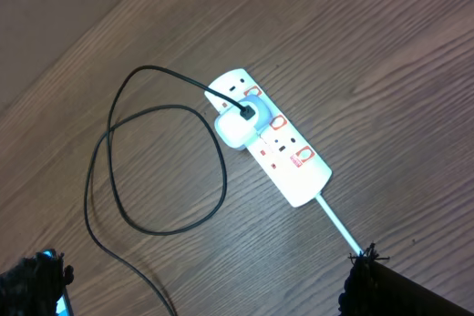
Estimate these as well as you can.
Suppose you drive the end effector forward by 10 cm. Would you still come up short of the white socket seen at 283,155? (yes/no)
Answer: yes
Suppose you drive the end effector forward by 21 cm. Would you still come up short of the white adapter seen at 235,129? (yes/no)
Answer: yes
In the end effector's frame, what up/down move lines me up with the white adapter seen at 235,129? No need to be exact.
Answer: In the tool frame, the vertical correction needed to align with the white adapter seen at 235,129 is 5 cm down.
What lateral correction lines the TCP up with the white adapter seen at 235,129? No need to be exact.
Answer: Roughly 3 cm right for the white adapter seen at 235,129.
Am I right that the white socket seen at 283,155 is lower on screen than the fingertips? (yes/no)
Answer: No.
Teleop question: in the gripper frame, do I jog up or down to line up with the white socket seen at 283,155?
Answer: To aim directly at the white socket seen at 283,155, the end effector must shift, in its own frame, down.
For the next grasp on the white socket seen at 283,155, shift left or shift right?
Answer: Pretty sure it's right.
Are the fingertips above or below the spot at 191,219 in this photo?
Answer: The fingertips appear below the spot at 191,219 in the photo.
